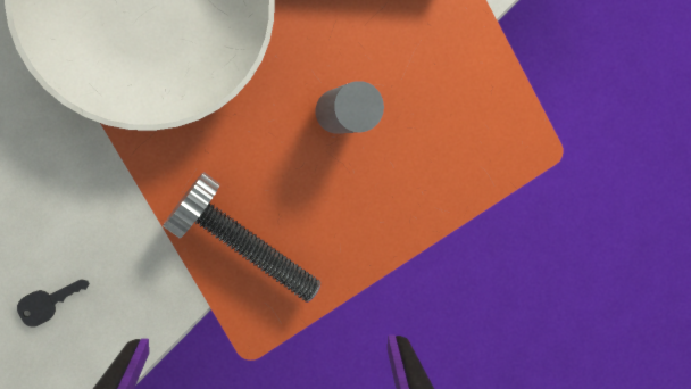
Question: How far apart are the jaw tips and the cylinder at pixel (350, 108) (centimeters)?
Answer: 19.9

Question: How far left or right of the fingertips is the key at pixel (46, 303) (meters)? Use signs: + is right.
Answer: -0.140

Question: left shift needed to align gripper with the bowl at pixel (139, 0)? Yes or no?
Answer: Yes.

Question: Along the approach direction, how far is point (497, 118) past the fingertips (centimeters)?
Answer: 26.4

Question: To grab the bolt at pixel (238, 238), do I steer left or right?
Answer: left

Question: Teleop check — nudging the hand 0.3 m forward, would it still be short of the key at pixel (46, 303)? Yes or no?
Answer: No.

